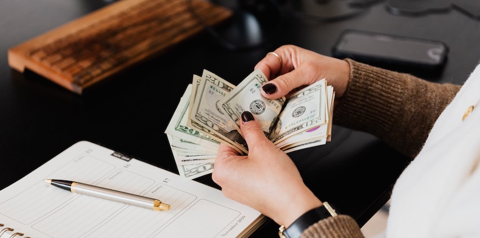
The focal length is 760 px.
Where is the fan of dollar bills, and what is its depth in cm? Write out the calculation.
Pixel: (226, 110)
Opposite edges: (165, 130), (332, 106)
Size in pixels = sqrt((332 - 165)^2 + (130 - 106)^2) = 169 px
True size: about 17.6 cm
Depth = focal length * true size / size in pixels = 760 * 17.6 / 169 = 79.1 cm
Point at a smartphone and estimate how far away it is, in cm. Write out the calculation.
Pixel: (392, 51)
Opposite edges: (335, 43), (445, 59)
Size in pixels = sqrt((445 - 335)^2 + (59 - 43)^2) = 111 px
True size: about 14.9 cm
Depth = focal length * true size / size in pixels = 760 * 14.9 / 111 = 102.0 cm
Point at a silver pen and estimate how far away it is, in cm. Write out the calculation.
Pixel: (109, 194)
Opposite edges: (45, 180), (169, 207)
Size in pixels = sqrt((169 - 45)^2 + (207 - 180)^2) = 127 px
True size: about 12.7 cm
Depth = focal length * true size / size in pixels = 760 * 12.7 / 127 = 76.0 cm
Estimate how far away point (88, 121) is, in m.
0.933
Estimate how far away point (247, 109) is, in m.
0.803
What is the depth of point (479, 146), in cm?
65.7
